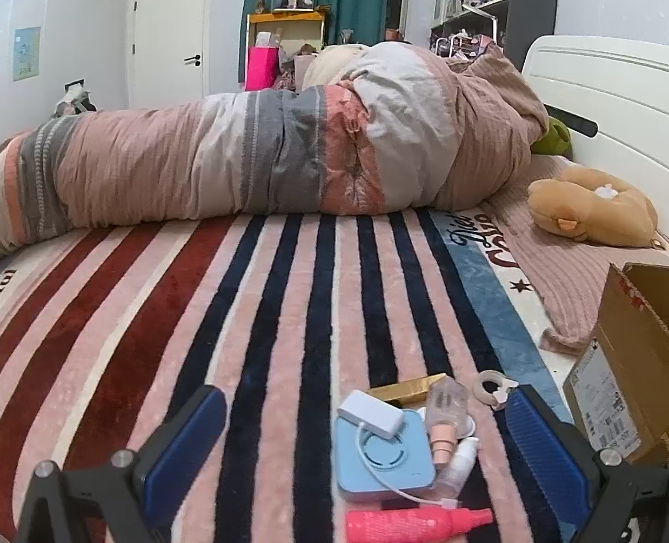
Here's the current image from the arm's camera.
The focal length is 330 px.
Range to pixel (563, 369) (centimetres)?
33.0 cm.
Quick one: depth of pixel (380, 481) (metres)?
Approximately 0.218 m.
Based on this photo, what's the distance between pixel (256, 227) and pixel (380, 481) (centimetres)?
Straight line: 50.1 cm.
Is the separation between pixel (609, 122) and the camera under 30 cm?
No
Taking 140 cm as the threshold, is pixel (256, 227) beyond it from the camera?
No
